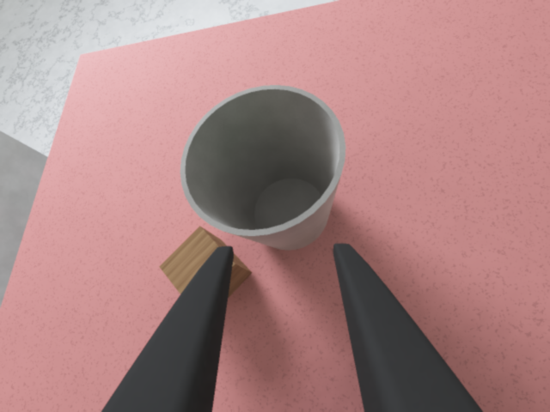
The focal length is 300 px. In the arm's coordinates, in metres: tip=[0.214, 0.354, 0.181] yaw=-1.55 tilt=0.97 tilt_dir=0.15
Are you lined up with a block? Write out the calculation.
Block: pixel (194, 258)
Going straight down, the gripper lands at: (309, 279)
Offset right in the picture ≈ -0.074 m
Offset up in the picture ≈ 0.013 m
Picture right, in the arm's axes = (cos(yaw), sin(yaw)) = (cos(-1.55), sin(-1.55)) = (0.021, -1.000)
Picture up, in the arm's axes = (-sin(yaw), cos(yaw)) = (1.000, 0.021)
Move = offset right · picture right + offset up · picture up = -0.074 · (0.021, -1.000) + 0.013 · (1.000, 0.021) = (0.011, 0.074) m
Goal = tip + move = (0.214, 0.354) + (0.011, 0.074) = (0.225, 0.428) m
Length of the move = √(0.011² + 0.074²) = 0.075 m
Lined up (within 0.02 m)? 0.075 ≥ 0.02, so no
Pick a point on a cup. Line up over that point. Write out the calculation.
Cup: pixel (265, 166)
Going straight down, the gripper lands at: (309, 279)
Offset right in the picture ≈ -0.026 m
Offset up in the picture ≈ 0.084 m
Picture right, in the arm's axes = (cos(yaw), sin(yaw)) = (cos(-1.55), sin(-1.55)) = (0.021, -1.000)
Picture up, in the arm's axes = (-sin(yaw), cos(yaw)) = (1.000, 0.021)
Move = offset right · picture right + offset up · picture up = -0.026 · (0.021, -1.000) + 0.084 · (1.000, 0.021) = (0.083, 0.028) m
Goal = tip + move = (0.214, 0.354) + (0.083, 0.028) = (0.297, 0.382) m
Length of the move = √(0.083² + 0.028²) = 0.088 m
Already lined up (within 0.02 m)? 0.088 ≥ 0.02, so no
